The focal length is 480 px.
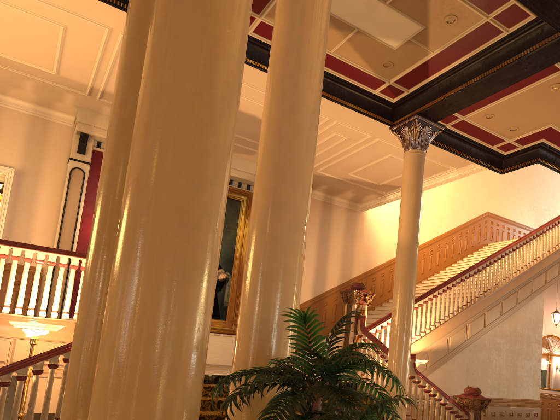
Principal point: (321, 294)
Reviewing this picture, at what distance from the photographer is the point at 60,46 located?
7.32 meters

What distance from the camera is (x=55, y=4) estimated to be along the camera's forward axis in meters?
6.44

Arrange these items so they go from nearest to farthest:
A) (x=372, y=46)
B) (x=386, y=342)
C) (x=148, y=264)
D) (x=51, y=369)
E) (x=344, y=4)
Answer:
(x=148, y=264), (x=51, y=369), (x=344, y=4), (x=372, y=46), (x=386, y=342)

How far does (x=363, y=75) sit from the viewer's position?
726cm

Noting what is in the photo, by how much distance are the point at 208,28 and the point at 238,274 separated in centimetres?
972

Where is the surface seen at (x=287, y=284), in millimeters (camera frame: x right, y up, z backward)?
(-167, 60, -2678)

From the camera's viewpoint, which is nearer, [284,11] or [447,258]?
[284,11]

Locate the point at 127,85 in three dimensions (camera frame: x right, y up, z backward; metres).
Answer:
(-0.95, 1.02, -2.33)

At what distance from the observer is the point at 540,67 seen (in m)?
6.23

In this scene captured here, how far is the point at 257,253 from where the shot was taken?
2.69 metres

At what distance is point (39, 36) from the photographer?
283 inches

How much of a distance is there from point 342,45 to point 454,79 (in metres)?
1.74

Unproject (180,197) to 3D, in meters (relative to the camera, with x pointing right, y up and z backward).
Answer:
(-0.45, 0.31, -1.54)

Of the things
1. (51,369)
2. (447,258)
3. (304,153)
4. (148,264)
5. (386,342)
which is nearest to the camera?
(148,264)

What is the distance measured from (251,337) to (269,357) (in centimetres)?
15

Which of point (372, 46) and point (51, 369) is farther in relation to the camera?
point (372, 46)

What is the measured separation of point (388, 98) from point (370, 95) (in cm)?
32

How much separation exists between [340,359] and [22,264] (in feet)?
30.6

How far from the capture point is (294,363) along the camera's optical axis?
7.26 ft

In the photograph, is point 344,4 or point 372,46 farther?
point 372,46

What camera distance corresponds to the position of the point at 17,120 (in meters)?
9.22

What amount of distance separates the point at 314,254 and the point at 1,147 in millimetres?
7202

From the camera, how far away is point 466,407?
8223mm
